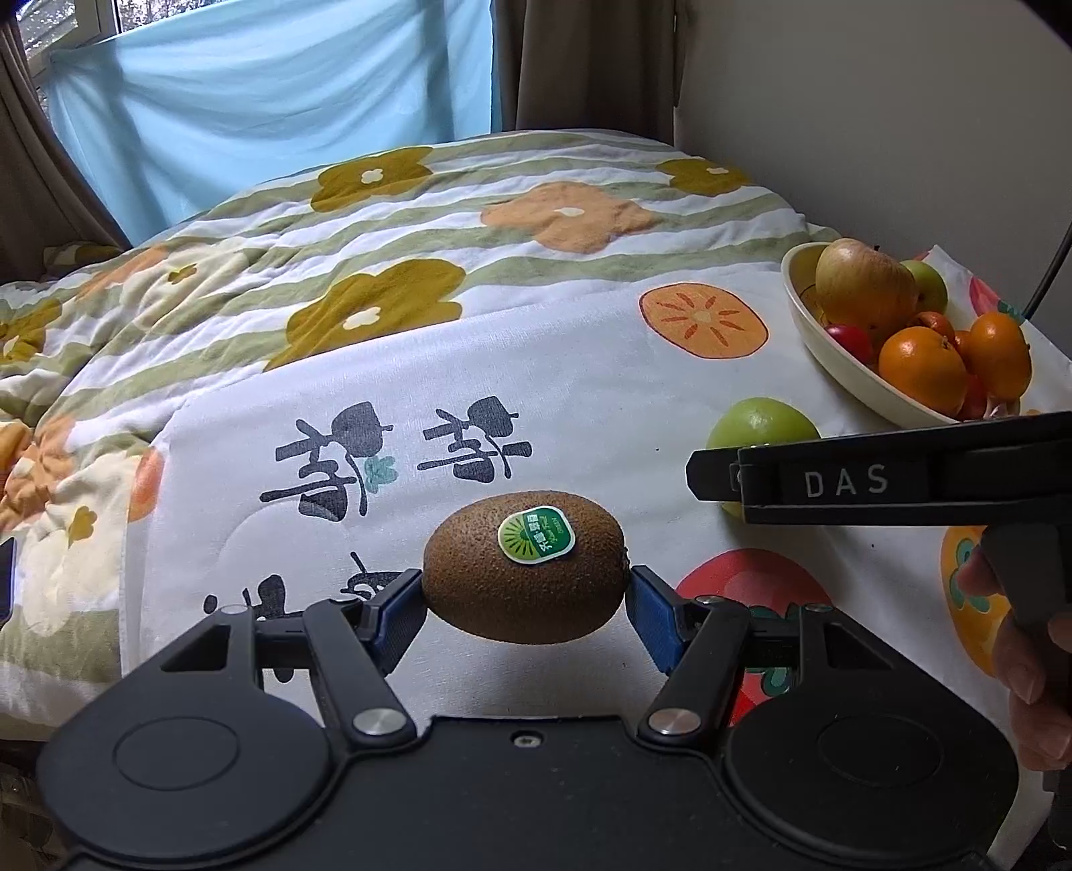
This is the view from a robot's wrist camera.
Suppose the kiwi and the green apple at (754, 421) swapped spots. In the image, which side of the green apple would the kiwi then be on: right or left?
right
If this image were displayed mirrored, would the red cherry tomato at (854, 340) show up on the left or right half?
left
Relative to the red cherry tomato at (854, 340), does the kiwi belong to the background or the foreground of the shot?
the foreground
If the camera image is displayed rotated a half-turn, which side, left or right, would the kiwi be on relative to the green apple?
right
